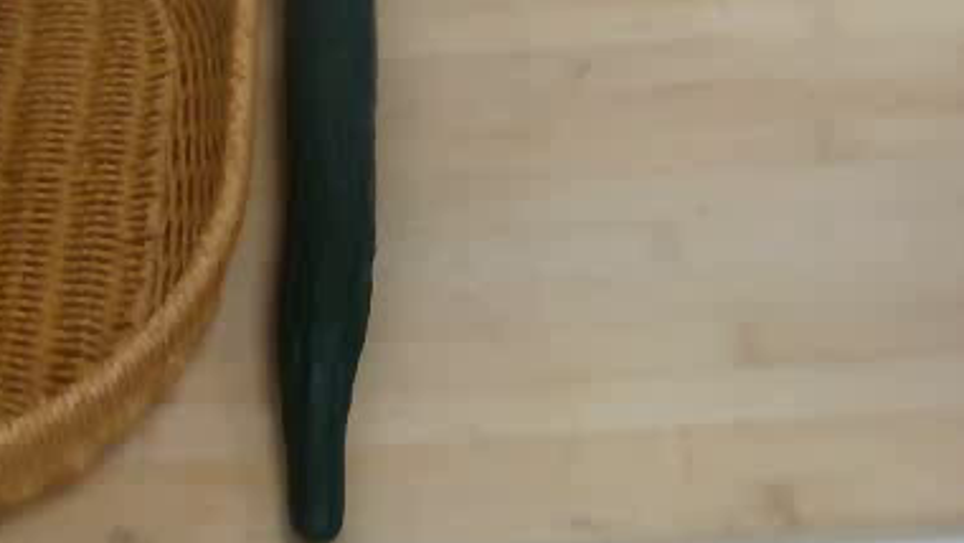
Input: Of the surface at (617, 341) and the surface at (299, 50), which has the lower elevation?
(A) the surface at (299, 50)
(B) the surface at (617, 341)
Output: B
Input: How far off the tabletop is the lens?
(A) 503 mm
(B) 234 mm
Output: A
